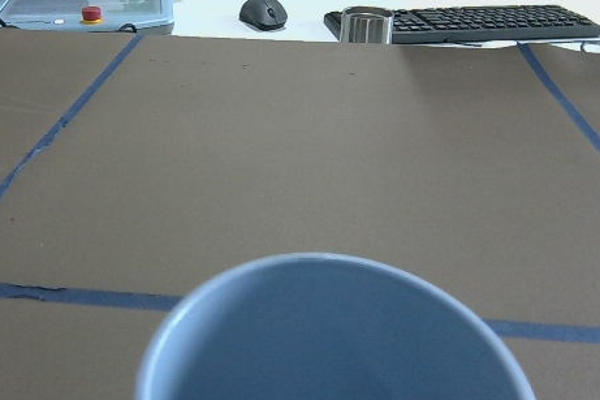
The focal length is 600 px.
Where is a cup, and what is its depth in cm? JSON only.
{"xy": [322, 349], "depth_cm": 15.5}
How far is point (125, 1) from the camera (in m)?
1.03
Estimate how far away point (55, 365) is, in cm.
25.2
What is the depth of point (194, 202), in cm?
36.3
